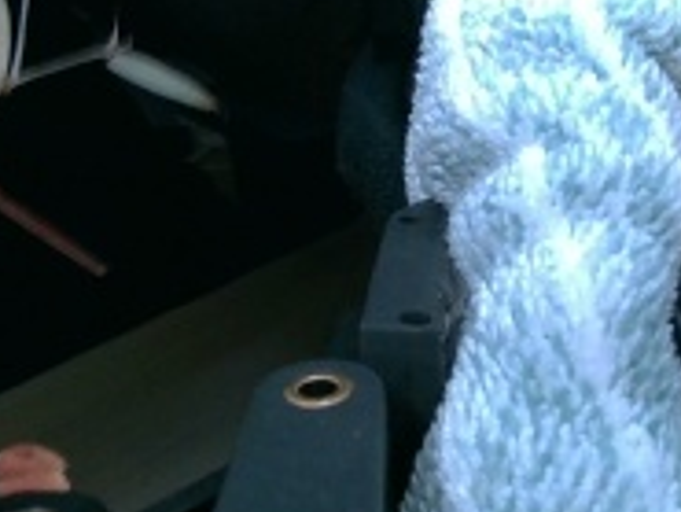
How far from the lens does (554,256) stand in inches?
3.08

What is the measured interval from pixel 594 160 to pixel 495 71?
0.02 meters

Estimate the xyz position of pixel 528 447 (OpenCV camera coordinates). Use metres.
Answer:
(0.016, 0.017, 0.068)

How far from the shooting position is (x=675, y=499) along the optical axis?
0.07 m

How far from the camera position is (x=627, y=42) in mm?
87

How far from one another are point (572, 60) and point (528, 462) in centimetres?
4.5

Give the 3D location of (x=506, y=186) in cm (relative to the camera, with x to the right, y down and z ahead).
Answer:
(1.8, -0.8, 8.4)

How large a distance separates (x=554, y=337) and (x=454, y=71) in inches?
1.34

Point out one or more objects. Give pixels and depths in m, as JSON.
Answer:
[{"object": "twisted towel", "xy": [561, 259], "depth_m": 0.078}]

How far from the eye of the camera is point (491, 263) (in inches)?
3.26

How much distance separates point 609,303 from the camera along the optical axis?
7.5cm

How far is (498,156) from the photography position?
3.42 inches

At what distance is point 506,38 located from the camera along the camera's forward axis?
0.09m

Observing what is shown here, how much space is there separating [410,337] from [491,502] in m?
0.02

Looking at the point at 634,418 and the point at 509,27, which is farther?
the point at 509,27

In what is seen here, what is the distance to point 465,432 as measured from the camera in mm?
72

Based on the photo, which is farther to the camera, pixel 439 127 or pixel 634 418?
pixel 439 127
